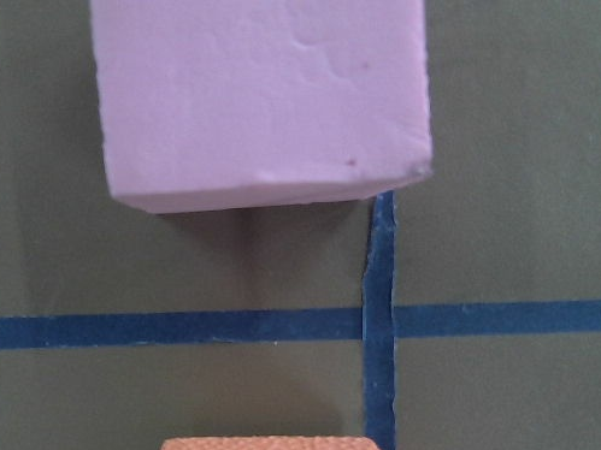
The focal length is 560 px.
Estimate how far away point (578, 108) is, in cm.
16.4
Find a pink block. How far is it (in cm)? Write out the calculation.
Pixel: (241, 102)
Endpoints: (101, 108), (426, 90)
Size in pixels = √((426 - 101)² + (108 - 90)²) = 325 px
Physical size ≈ 6.1 cm
Depth = focal length × physical size / size in pixels = 560 × 6.1 / 325 = 10.5 cm
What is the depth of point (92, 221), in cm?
16.5
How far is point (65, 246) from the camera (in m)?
0.17
